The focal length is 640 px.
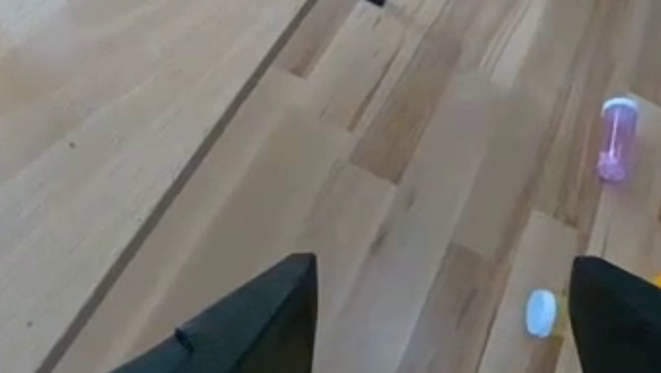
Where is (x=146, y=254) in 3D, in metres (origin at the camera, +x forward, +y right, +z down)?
(0.374, -0.103, 0.038)

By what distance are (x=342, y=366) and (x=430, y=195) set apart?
126 mm

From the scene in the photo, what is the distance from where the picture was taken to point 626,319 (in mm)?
83

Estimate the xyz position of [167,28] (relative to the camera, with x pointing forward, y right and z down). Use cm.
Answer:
(26.5, -6.5, -6.4)

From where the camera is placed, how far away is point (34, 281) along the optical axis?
0.688 feet

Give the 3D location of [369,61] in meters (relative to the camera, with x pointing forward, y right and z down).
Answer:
(0.465, 0.030, -0.091)

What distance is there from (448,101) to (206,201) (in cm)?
18.6

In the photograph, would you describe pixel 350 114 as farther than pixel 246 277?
Yes

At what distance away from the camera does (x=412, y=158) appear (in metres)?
0.430

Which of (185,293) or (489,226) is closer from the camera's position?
(185,293)

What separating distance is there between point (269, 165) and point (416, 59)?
0.145 meters

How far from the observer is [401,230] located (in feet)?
1.326

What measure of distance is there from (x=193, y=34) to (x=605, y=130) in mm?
329

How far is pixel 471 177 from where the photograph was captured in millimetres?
430

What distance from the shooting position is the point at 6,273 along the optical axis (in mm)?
210

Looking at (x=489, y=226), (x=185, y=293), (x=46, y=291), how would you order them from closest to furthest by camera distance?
(x=46, y=291) → (x=185, y=293) → (x=489, y=226)

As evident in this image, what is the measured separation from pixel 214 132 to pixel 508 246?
9.25 inches

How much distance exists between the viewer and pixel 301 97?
44.1 centimetres

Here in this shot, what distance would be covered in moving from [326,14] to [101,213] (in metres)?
0.302

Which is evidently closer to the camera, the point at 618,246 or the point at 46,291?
the point at 46,291

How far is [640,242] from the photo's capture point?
0.423 meters

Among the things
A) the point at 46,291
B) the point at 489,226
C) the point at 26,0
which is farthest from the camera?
the point at 489,226

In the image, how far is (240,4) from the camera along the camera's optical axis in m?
0.277
